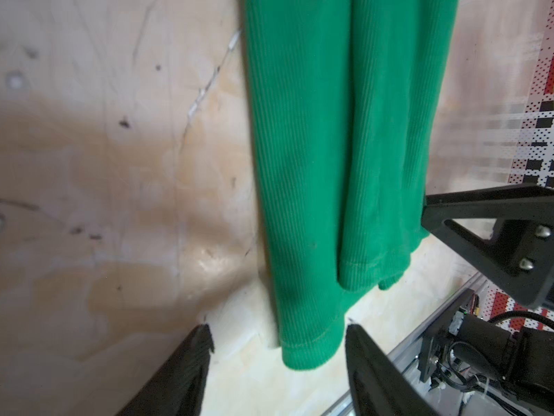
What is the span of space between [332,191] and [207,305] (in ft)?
0.248

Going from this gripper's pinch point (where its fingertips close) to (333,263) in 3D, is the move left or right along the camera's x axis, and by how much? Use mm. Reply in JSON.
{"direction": "right", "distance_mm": 31}

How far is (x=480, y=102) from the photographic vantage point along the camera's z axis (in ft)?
0.880

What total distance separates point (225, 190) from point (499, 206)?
6.85 inches

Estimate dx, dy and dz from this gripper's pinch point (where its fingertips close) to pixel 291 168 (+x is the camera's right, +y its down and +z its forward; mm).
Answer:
(7, -65, 4)

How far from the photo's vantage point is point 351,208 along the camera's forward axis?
0.396 ft

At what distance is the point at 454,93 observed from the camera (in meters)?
0.215

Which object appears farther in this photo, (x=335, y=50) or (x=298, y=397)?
(x=298, y=397)

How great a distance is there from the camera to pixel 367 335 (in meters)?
0.086

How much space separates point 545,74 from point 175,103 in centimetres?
74.9

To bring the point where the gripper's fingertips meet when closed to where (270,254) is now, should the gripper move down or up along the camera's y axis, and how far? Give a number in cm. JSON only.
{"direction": "up", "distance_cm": 3.0}

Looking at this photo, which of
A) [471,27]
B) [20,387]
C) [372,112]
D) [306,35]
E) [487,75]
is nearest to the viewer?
[20,387]

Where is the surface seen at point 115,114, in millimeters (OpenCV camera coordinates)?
(-46, -25, 67)

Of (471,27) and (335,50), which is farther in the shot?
(471,27)

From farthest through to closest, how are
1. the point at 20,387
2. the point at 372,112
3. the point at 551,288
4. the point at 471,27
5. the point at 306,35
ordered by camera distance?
the point at 471,27, the point at 551,288, the point at 372,112, the point at 306,35, the point at 20,387

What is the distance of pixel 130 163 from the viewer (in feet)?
0.233

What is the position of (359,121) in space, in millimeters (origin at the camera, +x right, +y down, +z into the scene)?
(39, -38, 111)

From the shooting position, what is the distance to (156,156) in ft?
0.246

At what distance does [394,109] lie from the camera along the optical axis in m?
0.124

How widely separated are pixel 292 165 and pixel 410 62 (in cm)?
9.5

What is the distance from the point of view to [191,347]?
79 mm

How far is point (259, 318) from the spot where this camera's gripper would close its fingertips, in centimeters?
2.3

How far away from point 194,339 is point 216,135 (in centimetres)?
6.9

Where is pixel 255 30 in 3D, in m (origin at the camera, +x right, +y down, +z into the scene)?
(-0.008, -0.059, 0.082)

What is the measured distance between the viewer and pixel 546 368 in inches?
10.02

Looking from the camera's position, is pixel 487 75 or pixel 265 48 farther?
pixel 487 75

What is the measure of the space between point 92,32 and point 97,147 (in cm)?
2.7
